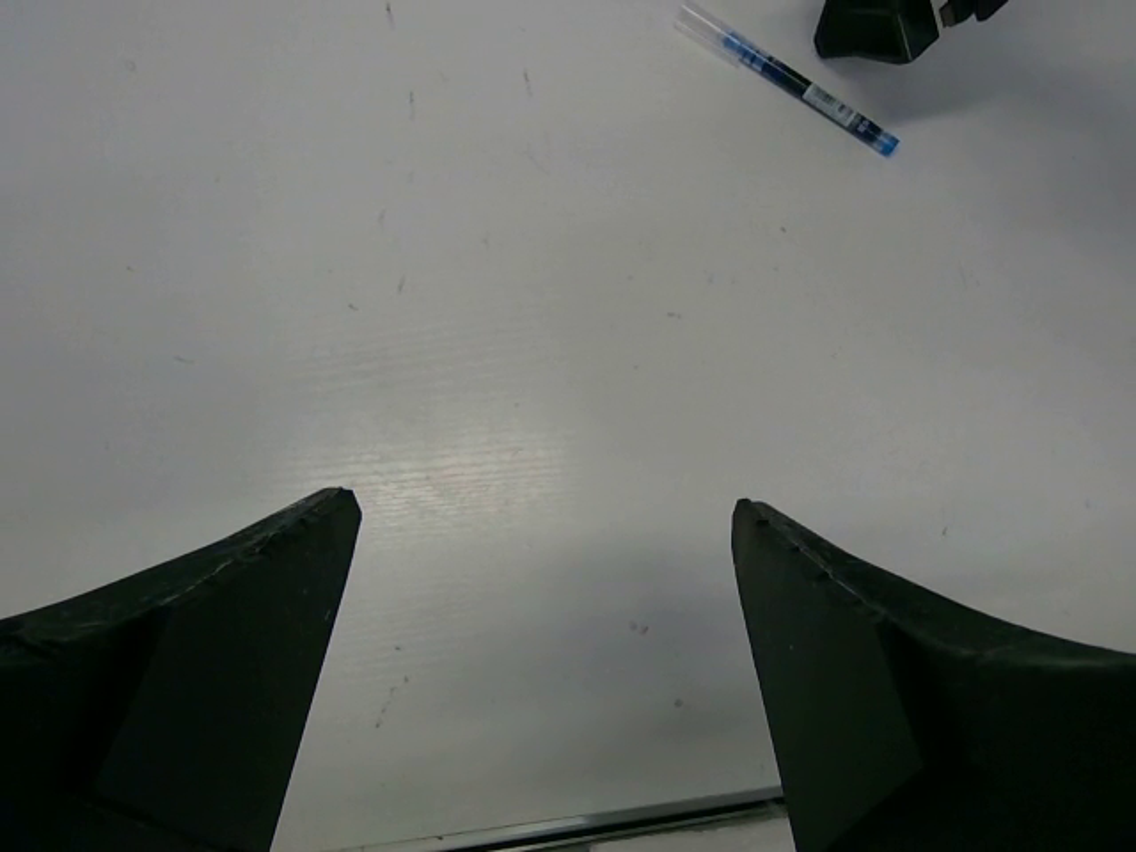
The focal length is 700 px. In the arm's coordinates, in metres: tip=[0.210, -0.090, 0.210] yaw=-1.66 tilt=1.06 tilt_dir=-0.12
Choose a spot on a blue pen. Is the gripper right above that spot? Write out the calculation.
Blue pen: pixel (700, 25)
Spot straight below the gripper: (532, 537)
Offset right in the picture ≈ 0.088 m
Offset up in the picture ≈ 0.282 m
Picture right, in the arm's axes = (cos(yaw), sin(yaw)) = (cos(-1.66), sin(-1.66)) = (-0.089, -0.996)
Picture up, in the arm's axes = (-sin(yaw), cos(yaw)) = (0.996, -0.089)
Move = offset right × picture right + offset up × picture up = 0.088 × (-0.089, -0.996) + 0.282 × (0.996, -0.089) = (0.273, -0.113) m
Goal = tip + move = (0.210, -0.090) + (0.273, -0.113) = (0.483, -0.203) m
Distance to move = √(0.273² + (-0.113)²) = 0.295 m
Lined up (within 0.02 m)? 0.295 ≥ 0.02, so no
